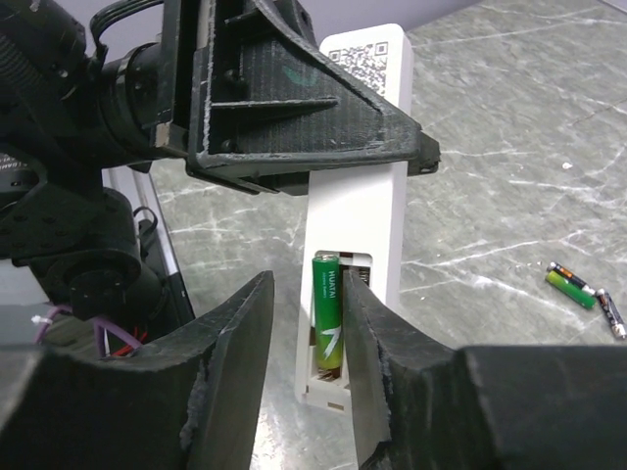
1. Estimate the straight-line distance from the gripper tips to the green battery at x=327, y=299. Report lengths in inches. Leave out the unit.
0.4
